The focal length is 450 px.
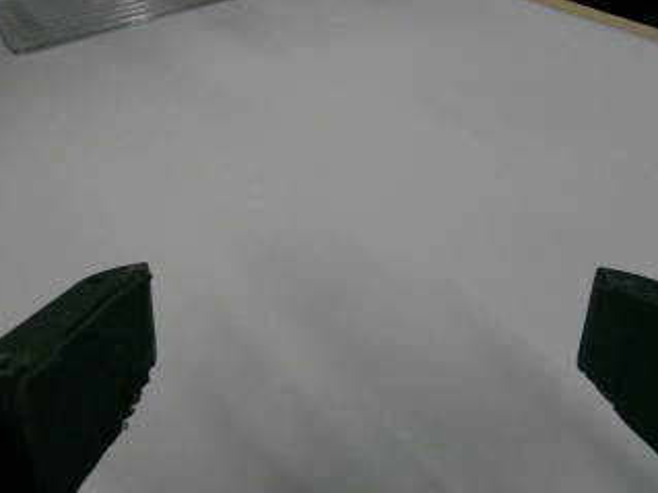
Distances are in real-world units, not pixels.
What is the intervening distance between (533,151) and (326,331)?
0.151 meters

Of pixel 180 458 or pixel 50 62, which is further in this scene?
pixel 50 62

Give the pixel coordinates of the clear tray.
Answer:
[91,19]

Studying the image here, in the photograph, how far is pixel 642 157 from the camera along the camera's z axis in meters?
0.231

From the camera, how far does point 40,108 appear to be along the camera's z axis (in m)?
0.251

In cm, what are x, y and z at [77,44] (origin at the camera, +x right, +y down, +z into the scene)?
(-17.3, -13.9, 30.3)

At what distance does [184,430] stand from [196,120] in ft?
0.555

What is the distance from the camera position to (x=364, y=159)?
0.741 ft

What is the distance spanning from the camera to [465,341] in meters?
0.160

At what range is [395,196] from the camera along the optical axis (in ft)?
0.682

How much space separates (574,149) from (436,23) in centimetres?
15.9

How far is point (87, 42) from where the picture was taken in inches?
12.00

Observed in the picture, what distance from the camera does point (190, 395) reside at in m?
0.145

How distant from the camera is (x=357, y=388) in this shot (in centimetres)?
14.7

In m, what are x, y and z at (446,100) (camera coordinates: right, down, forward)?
(0.069, -0.086, 0.264)

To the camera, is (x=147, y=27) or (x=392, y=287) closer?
(x=392, y=287)

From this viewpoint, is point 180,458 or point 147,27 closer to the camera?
point 180,458

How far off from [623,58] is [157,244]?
12.60 inches
